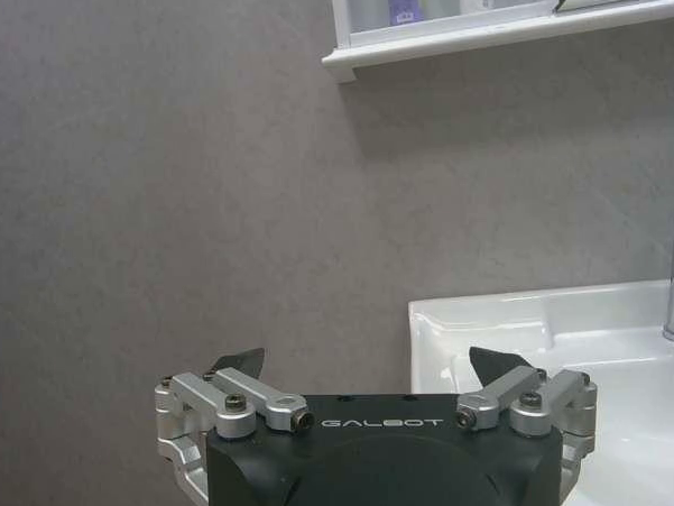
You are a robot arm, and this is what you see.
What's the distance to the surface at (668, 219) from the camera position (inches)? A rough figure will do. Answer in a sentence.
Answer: In this image, the depth of the surface at (668, 219) is roughly 26 in.
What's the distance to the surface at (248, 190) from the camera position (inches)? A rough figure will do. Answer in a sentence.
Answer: In this image, the depth of the surface at (248, 190) is roughly 28 in.
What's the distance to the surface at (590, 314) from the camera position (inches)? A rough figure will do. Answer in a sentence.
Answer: In this image, the depth of the surface at (590, 314) is roughly 26 in.
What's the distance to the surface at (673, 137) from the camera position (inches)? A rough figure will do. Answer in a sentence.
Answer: In this image, the depth of the surface at (673, 137) is roughly 25 in.
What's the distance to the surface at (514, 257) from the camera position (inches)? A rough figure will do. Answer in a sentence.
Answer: In this image, the depth of the surface at (514, 257) is roughly 28 in.
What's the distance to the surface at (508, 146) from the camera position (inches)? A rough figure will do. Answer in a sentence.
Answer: In this image, the depth of the surface at (508, 146) is roughly 26 in.
